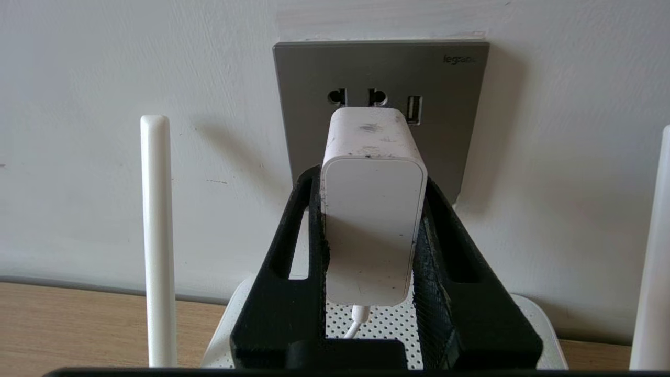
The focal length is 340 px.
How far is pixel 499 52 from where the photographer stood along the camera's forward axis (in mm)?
128

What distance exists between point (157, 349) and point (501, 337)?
0.565ft

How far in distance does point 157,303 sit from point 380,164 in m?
0.14

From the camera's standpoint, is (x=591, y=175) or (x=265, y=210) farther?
(x=265, y=210)

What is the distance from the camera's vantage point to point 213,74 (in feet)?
0.51

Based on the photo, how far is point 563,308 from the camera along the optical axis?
0.664 feet

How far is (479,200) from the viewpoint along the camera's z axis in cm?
16.5

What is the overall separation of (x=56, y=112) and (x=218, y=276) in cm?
13.5

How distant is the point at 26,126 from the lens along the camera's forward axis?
7.42 inches

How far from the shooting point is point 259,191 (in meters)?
0.19

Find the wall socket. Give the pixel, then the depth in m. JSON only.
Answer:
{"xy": [445, 104], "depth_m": 0.137}

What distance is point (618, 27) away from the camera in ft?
0.39

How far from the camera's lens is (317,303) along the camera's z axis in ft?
0.25

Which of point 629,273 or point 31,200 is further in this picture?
point 31,200

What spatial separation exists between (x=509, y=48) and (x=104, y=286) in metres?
0.32

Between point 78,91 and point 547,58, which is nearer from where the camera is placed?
point 547,58

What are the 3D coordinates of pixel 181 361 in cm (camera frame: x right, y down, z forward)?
(-10.2, 11.2, 22.4)

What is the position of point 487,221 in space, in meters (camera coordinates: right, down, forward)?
(0.077, 0.014, 0.172)
